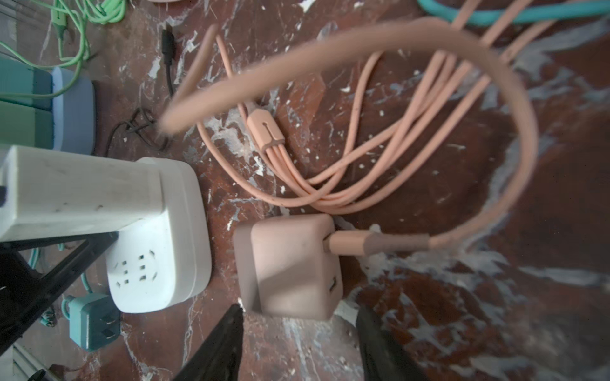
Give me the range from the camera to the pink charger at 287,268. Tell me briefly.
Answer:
About 3.6 inches from the camera.
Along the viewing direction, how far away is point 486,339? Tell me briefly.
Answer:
Somewhere near 3.2 inches.
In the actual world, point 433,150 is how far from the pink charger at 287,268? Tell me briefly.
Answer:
It's about 2.9 inches.
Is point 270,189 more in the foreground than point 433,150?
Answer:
No.
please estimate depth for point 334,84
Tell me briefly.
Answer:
About 4.4 inches from the camera.
